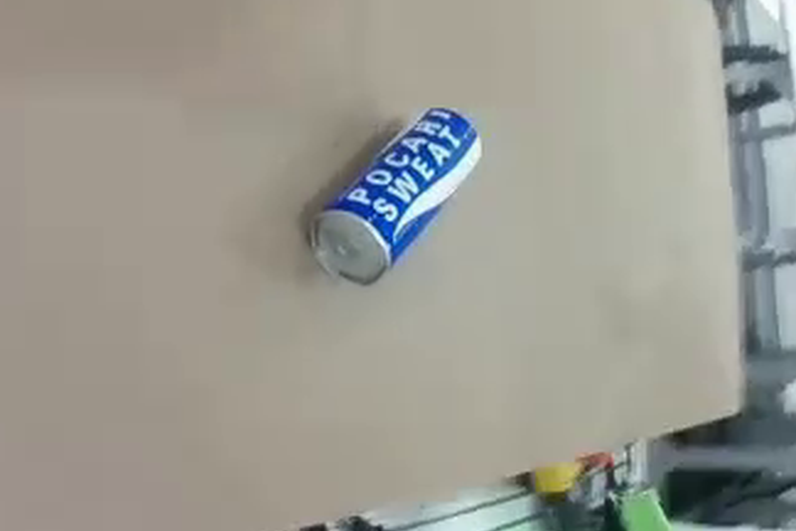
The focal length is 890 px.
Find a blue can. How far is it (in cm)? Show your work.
Pixel: (379, 215)
Edges: (369, 167), (426, 224)
Size in pixels = √((426 − 369)² + (224 − 167)²) = 81 px
Physical size ≈ 4.7 cm
Distance from the camera = focal length × physical size / size in pixels = 890 × 4.7 / 81 = 51.6 cm
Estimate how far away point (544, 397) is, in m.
0.707
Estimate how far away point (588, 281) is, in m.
0.787
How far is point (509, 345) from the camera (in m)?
0.680
